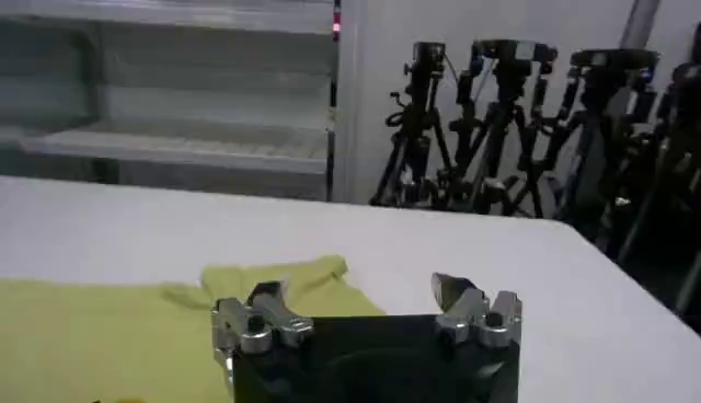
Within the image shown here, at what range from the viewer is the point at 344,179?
1.493 m

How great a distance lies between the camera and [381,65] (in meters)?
1.415

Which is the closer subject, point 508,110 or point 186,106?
point 508,110

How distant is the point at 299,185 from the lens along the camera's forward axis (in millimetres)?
1380

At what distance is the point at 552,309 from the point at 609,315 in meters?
0.057

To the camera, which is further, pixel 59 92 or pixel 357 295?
pixel 59 92

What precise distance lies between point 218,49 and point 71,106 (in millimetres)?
538

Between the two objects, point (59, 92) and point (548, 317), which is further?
point (59, 92)

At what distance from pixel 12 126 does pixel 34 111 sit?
0.088 m

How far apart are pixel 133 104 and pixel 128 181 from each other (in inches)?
11.86

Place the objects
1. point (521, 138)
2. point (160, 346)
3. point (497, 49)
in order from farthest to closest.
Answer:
point (521, 138), point (497, 49), point (160, 346)

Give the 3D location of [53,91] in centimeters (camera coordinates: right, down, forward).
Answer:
(-98.1, -38.0, 116.6)

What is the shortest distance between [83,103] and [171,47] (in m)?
0.376

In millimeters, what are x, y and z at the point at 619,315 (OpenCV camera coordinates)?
(270, 110, 366)

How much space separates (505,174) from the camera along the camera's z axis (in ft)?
4.159

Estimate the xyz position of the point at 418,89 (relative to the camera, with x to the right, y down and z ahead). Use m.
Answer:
(0.185, -0.345, 1.050)

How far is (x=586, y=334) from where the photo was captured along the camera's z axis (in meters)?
0.336

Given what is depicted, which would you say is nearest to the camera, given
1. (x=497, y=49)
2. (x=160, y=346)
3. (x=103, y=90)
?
(x=160, y=346)

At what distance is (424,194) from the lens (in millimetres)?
1089

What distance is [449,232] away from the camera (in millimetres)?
517

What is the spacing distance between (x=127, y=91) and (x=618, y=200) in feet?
5.473

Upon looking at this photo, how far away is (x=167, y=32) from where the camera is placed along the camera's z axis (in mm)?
1259

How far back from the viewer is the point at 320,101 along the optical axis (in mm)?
1314
